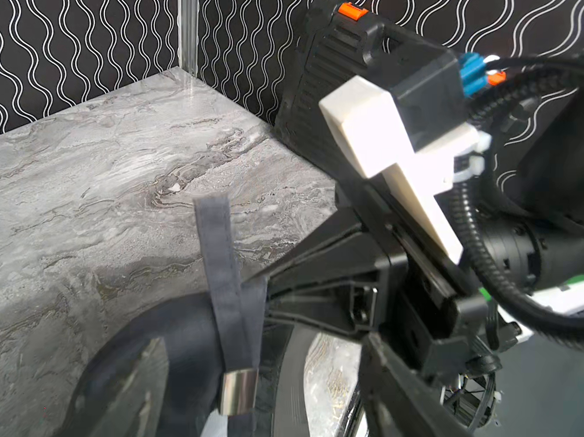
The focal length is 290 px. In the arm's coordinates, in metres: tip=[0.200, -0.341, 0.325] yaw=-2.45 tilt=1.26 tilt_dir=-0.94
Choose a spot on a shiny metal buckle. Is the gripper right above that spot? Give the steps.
Shiny metal buckle: at (238, 394)
Going straight down, the gripper lands at: (234, 403)
Offset right in the picture ≈ 0.002 m
Offset up in the picture ≈ 0.004 m
Picture right, in the arm's axes = (cos(yaw), sin(yaw)) = (cos(-2.45), sin(-2.45)) = (-0.770, -0.638)
Picture up, in the arm's axes = (-sin(yaw), cos(yaw)) = (0.638, -0.770)
Move = offset right · picture right + offset up · picture up = 0.002 · (-0.770, -0.638) + 0.004 · (0.638, -0.770) = (0.001, -0.004) m
Target = tip + move = (0.200, -0.341) + (0.001, -0.004) = (0.201, -0.345) m
Distance to move = √(0.001² + (-0.004)²) = 0.004 m
Lined up (within 0.02 m)? 0.004 < 0.02, so yes
